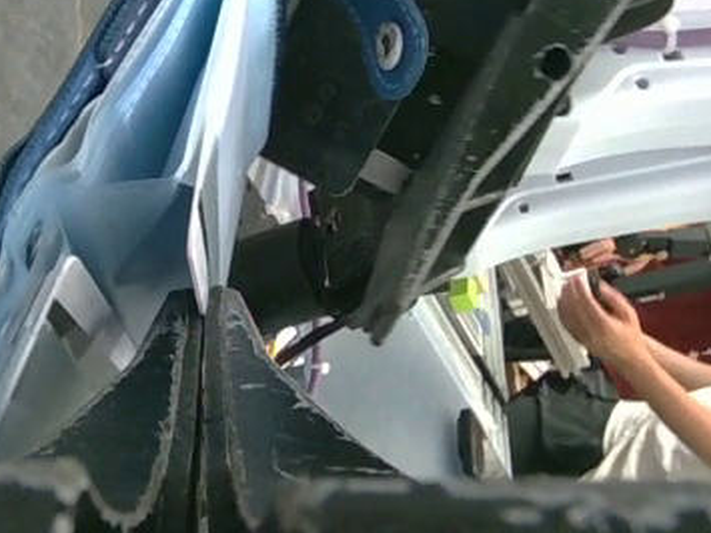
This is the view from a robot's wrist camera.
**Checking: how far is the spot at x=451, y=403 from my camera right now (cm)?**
92.8 centimetres

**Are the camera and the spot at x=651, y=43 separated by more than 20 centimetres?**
Yes

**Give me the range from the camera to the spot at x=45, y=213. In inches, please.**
4.0 inches

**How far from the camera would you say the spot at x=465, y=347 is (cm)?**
103.8 centimetres

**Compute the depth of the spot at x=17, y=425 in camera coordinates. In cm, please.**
10.8 centimetres

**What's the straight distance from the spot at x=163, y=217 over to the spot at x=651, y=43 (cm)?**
32.1 centimetres

